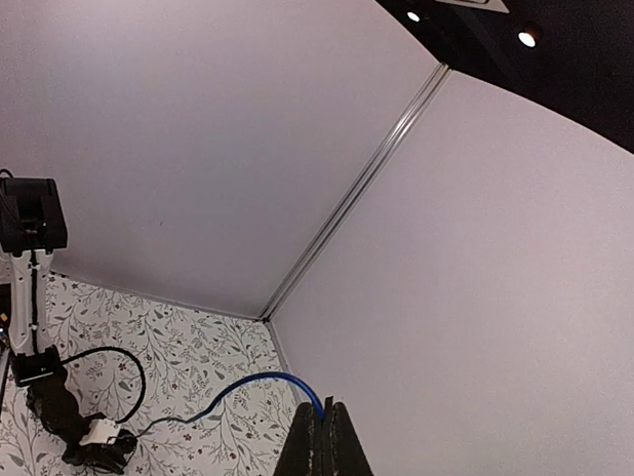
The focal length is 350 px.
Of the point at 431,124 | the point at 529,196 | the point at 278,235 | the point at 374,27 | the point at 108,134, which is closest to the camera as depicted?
the point at 529,196

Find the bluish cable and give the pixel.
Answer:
[244, 380]

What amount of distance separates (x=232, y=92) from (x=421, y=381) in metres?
0.729

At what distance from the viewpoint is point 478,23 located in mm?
2934

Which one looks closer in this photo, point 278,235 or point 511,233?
point 511,233

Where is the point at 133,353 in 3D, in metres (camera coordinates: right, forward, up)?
(-0.417, 0.693, -0.263)

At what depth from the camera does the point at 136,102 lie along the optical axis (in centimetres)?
63.2

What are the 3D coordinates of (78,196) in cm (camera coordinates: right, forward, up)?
(-56.3, 69.0, 9.7)

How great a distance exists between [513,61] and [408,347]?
3.801m

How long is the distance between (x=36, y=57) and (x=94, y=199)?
1.179 ft

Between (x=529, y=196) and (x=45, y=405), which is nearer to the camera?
(x=45, y=405)

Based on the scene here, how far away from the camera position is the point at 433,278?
71.4cm

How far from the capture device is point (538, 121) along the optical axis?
60.0 cm

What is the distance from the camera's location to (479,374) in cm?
56.8

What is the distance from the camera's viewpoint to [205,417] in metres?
0.678

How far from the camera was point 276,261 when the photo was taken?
3.398ft

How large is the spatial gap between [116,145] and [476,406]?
2.975 ft

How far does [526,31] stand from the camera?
1968 mm
